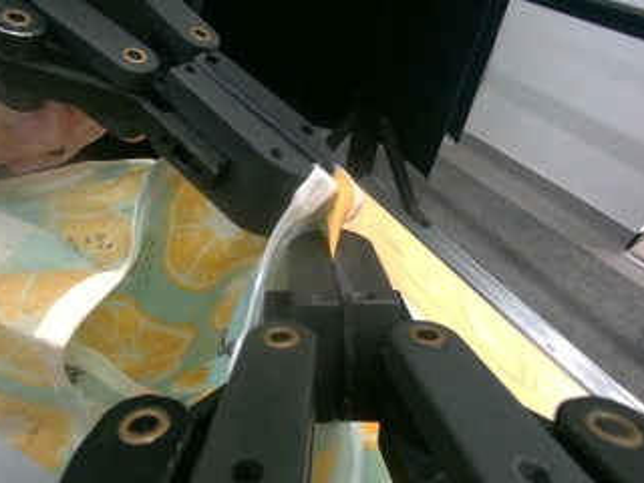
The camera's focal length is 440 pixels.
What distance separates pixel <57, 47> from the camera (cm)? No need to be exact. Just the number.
9
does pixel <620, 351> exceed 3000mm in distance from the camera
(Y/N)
N
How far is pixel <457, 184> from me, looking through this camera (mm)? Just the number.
1775
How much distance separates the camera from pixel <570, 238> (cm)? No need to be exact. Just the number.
159
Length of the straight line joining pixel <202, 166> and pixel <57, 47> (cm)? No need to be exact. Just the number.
4
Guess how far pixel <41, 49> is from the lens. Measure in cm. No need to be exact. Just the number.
9
